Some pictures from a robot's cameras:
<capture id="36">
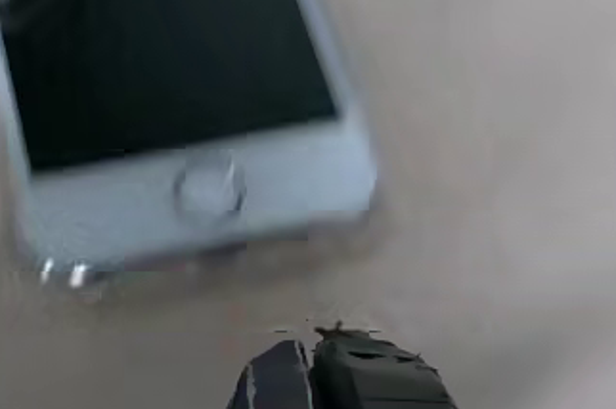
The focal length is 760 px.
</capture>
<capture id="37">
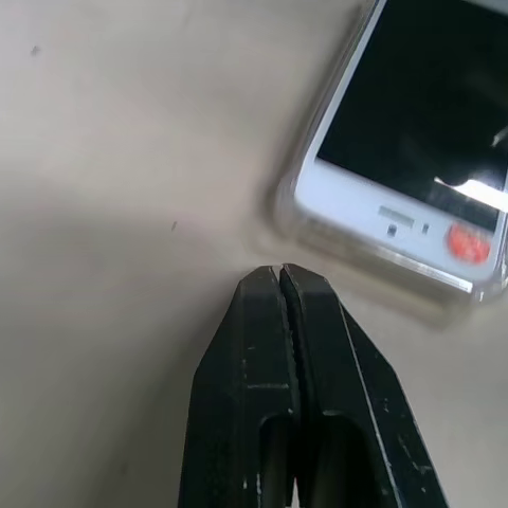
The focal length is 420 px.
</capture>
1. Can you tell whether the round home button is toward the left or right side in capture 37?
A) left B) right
B) right
